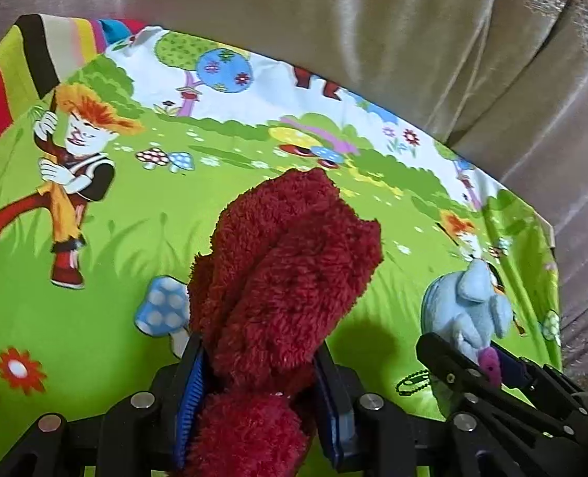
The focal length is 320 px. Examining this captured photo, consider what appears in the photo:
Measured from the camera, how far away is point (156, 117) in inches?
14.58

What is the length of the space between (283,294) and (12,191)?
0.252m

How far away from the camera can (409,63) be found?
50.3cm

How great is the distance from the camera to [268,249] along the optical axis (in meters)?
0.105

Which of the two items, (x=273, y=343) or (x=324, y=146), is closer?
(x=273, y=343)

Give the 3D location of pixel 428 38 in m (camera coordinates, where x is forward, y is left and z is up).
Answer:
(0.448, -0.245, 0.348)

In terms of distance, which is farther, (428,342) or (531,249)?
(531,249)

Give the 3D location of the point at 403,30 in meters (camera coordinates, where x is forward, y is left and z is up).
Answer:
(0.443, -0.197, 0.353)

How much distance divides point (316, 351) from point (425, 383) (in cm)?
22.7

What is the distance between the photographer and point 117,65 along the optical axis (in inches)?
14.87

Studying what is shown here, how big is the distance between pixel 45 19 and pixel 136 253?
0.910 feet

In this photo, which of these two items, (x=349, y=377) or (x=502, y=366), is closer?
(x=349, y=377)

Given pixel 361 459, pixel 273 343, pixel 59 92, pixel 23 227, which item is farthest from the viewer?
pixel 59 92

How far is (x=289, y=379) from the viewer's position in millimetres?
90

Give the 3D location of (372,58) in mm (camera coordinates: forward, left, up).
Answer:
(503, -149, 322)

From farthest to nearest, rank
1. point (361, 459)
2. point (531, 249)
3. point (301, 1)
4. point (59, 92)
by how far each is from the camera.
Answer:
point (531, 249) > point (301, 1) > point (59, 92) > point (361, 459)

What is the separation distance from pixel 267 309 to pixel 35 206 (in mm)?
240

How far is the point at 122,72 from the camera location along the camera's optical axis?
1.249 feet

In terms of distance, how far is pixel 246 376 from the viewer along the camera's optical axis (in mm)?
88

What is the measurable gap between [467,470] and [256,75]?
57.7 cm

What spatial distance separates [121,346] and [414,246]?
0.361 meters

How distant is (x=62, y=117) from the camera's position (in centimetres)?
25.4

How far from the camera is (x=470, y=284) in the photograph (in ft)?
0.627
